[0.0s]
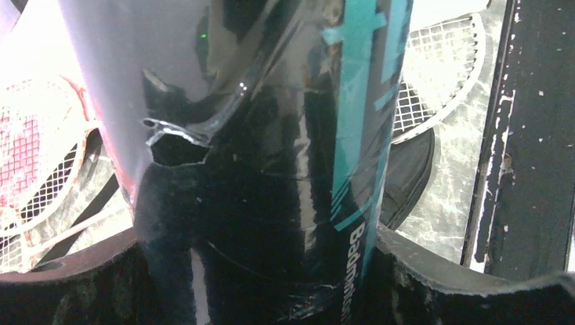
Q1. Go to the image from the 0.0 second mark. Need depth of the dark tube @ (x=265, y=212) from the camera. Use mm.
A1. Approximately 64 millimetres

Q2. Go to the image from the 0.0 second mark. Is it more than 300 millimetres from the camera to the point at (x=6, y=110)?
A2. Yes

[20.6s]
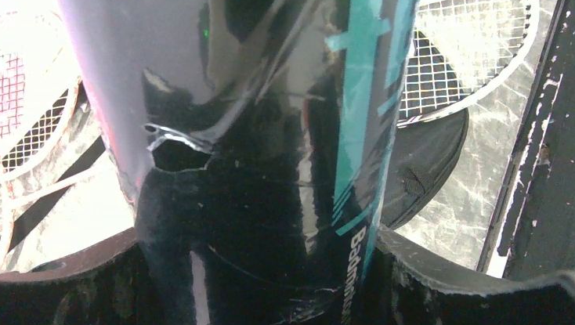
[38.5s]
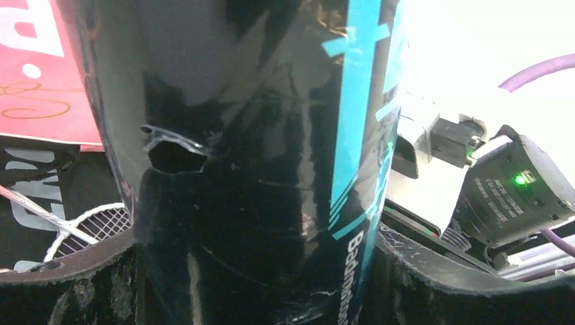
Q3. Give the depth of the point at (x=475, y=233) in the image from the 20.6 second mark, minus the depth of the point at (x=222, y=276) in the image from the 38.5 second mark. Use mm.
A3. 185 millimetres

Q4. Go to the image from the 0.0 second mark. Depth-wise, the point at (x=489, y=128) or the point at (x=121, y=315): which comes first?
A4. The point at (x=121, y=315)

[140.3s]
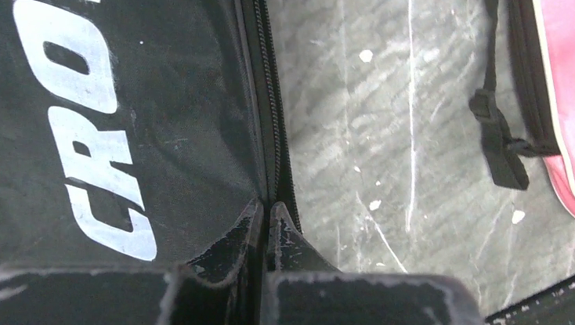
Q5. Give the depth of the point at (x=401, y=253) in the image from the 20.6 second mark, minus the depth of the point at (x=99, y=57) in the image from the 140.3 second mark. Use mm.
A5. -90 millimetres

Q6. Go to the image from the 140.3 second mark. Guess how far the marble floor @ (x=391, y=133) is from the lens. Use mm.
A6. Approximately 212 millimetres

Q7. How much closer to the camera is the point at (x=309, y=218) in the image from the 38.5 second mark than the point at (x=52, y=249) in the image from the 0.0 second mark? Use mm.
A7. 328 millimetres

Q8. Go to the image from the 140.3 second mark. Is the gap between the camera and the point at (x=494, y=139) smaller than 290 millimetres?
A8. Yes

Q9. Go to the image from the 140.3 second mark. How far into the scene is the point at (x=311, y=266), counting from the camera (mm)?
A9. Approximately 77 millimetres

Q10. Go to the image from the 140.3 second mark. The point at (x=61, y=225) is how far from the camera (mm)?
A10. Approximately 207 millimetres

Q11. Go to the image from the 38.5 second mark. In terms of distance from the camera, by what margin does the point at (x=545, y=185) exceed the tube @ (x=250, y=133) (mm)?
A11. Approximately 131 millimetres

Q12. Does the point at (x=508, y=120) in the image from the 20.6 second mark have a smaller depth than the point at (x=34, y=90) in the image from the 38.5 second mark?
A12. Yes

